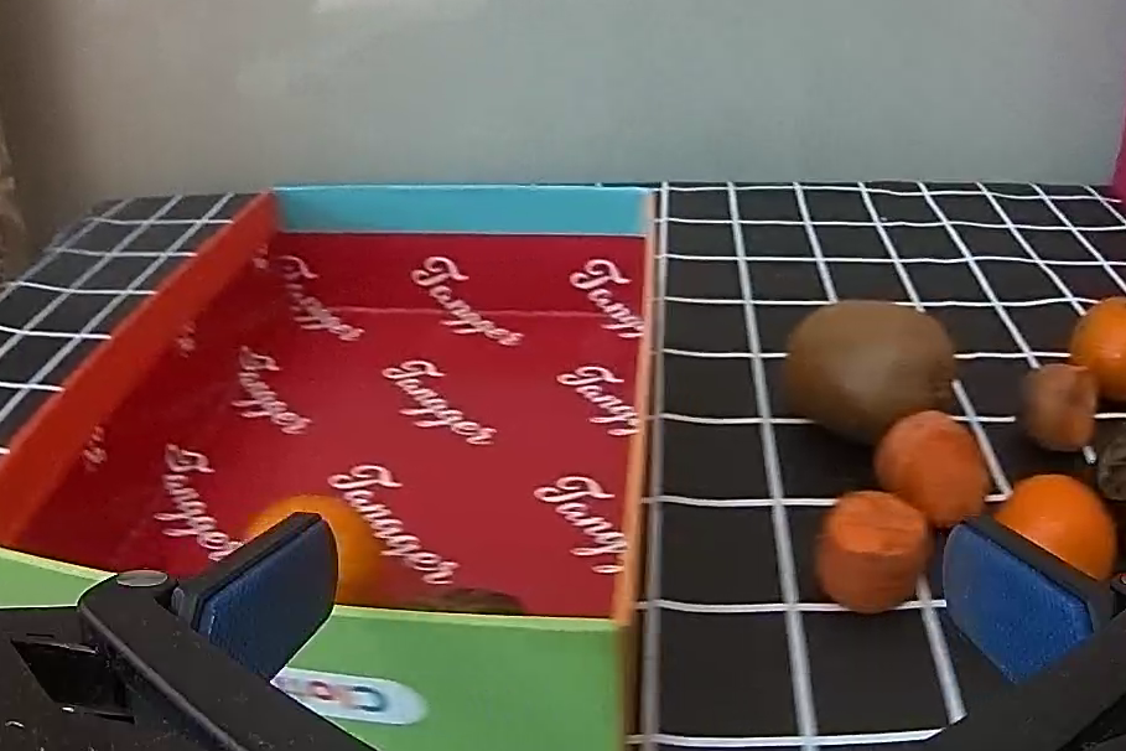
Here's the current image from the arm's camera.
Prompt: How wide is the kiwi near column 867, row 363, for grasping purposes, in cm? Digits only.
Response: 5.7

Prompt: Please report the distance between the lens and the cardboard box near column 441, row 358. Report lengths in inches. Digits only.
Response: 14.2

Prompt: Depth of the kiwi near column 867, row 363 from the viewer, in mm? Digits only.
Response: 294

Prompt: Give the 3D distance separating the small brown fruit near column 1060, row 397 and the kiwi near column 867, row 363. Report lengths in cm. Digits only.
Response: 7.0

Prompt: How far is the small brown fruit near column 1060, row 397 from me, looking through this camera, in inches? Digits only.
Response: 11.5

